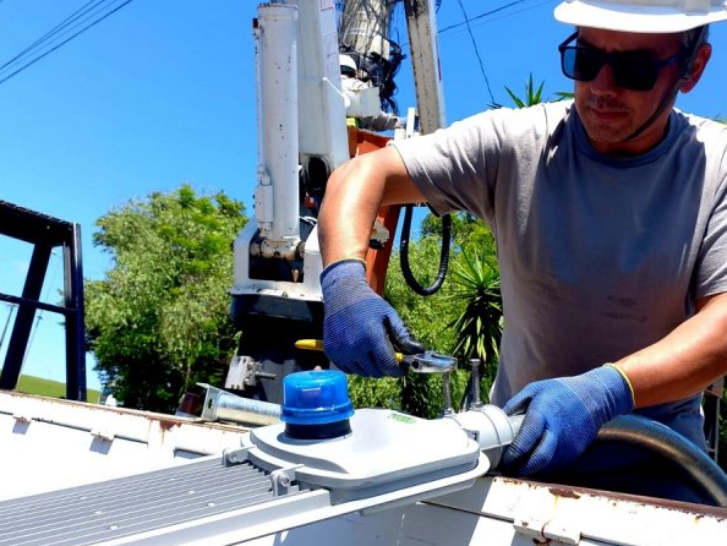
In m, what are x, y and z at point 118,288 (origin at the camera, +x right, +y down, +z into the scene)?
(-5.54, 0.35, 17.46)

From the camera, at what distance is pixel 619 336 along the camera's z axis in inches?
68.0

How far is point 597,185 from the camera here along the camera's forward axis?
174cm

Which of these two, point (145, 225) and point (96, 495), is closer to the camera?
point (96, 495)

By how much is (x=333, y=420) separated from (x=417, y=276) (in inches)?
480

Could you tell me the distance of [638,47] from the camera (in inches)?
65.4

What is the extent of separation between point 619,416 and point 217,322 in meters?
15.1

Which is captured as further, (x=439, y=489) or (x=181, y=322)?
(x=181, y=322)

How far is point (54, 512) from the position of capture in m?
0.90

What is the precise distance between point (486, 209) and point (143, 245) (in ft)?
55.8

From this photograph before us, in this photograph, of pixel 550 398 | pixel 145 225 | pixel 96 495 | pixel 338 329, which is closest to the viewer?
pixel 96 495

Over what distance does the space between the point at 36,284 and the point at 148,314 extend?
13.3 m

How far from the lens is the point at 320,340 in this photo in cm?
442

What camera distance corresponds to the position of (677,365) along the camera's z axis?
1.40 metres

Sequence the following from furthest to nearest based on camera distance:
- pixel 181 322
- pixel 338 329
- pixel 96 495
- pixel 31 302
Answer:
pixel 181 322 > pixel 31 302 > pixel 338 329 > pixel 96 495

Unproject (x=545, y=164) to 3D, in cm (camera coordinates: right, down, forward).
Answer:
(42, -25, 180)

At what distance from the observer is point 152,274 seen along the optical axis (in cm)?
1682

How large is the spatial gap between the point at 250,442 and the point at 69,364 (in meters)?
2.95

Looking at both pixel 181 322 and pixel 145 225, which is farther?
pixel 145 225

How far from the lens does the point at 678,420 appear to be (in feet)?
5.73

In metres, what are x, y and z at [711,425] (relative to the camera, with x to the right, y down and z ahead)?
(1.27, 0.56, 2.83)

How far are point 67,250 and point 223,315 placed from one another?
12453 millimetres

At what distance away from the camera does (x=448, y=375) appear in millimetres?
1314
